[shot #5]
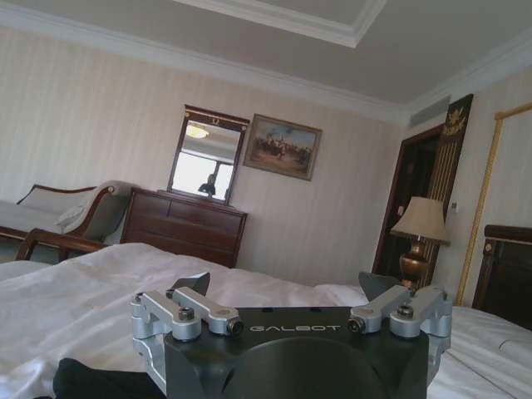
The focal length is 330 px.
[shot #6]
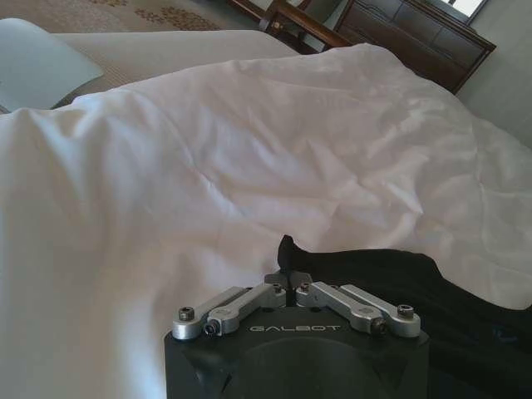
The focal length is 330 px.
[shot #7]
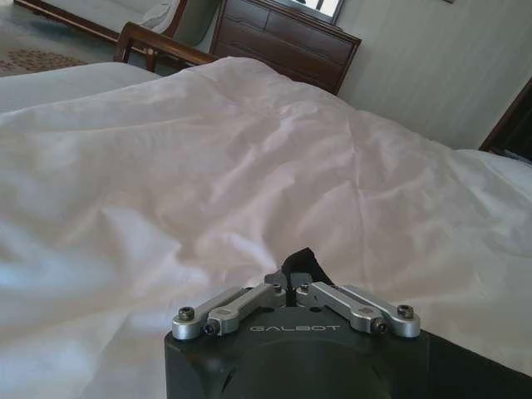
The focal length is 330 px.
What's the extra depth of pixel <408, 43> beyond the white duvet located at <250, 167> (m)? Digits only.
2.3
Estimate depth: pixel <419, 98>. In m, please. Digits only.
3.0
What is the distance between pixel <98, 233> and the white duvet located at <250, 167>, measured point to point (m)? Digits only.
0.3
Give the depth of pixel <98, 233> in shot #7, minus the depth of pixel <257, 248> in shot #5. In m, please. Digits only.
-3.3
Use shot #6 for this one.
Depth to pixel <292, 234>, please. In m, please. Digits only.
0.3
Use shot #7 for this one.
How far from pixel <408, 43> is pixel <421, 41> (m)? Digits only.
0.1
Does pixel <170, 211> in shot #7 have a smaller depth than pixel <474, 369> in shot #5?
Yep.
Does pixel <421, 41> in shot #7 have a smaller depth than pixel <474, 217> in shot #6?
Nope.
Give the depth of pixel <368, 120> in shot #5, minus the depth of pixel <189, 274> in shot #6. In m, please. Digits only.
3.4
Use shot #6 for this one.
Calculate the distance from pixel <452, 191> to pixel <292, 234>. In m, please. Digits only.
0.4
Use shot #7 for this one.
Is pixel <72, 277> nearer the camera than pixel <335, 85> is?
Yep.
